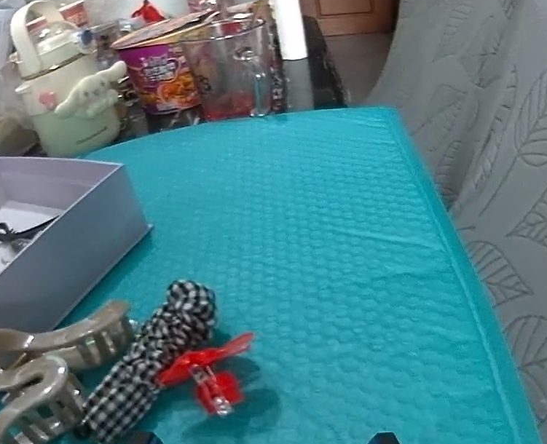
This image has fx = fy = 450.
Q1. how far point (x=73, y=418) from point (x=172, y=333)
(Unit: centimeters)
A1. about 6.6cm

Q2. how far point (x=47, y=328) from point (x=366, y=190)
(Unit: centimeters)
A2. about 23.1cm

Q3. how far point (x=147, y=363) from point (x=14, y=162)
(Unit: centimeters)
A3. about 28.8cm

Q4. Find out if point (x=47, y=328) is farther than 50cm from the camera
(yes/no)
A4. no

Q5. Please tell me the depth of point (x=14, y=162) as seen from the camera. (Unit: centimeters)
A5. about 37.4cm

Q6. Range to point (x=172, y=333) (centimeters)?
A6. about 20.4cm

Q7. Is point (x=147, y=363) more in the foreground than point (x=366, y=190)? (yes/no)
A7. yes

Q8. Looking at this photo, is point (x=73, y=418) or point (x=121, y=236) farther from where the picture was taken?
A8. point (x=121, y=236)

